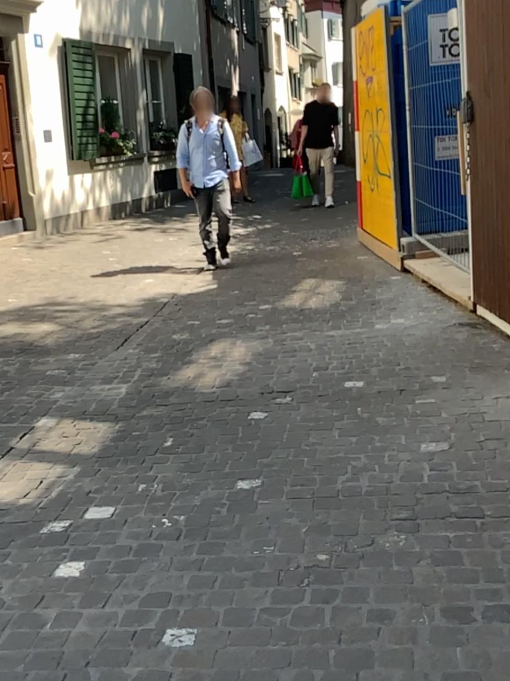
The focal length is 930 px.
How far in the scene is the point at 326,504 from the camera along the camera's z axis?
334 cm

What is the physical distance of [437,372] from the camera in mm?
4872

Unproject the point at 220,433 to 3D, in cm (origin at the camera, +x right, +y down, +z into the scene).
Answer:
(-16, 42, 422)

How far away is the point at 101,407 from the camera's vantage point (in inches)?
190

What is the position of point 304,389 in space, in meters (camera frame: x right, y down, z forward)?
(0.25, 0.25, 4.79)

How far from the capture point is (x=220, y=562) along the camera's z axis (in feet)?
9.76

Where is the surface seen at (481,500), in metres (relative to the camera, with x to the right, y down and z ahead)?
(0.79, 0.56, 3.26)

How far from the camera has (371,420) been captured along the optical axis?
4.21 meters

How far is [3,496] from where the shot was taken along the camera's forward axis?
3.72 m

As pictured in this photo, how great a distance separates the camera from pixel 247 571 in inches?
114

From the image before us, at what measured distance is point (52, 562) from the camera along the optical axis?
3.08 meters

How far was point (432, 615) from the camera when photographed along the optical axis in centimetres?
256
